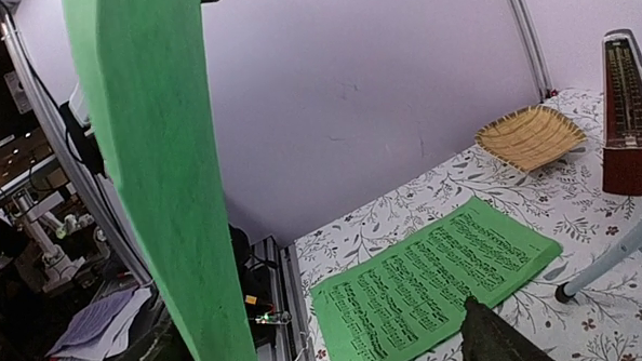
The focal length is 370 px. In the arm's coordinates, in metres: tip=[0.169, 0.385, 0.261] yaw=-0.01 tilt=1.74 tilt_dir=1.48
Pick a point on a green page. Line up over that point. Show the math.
Green page: pixel (389, 308)
Going straight down, the gripper lands: below the image
Offset right in the image ≈ -0.029 m
Offset up in the image ≈ 0.277 m
Image right, in the arm's axes = (cos(yaw), sin(yaw)) = (cos(-0.01), sin(-0.01)) = (1.000, -0.010)
Image up, in the arm's axes = (-sin(yaw), cos(yaw)) = (0.010, 1.000)
Move = offset right · image right + offset up · image up = -0.029 · (1.000, -0.010) + 0.277 · (0.010, 1.000) = (-0.026, 0.277) m
Target = tip + move = (0.169, 0.385) + (-0.026, 0.277) = (0.143, 0.662) m
Length of the move = √((-0.026)² + 0.277²) = 0.278 m
Lined up before moving (within 0.02 m)? 0.278 ≥ 0.02, so no
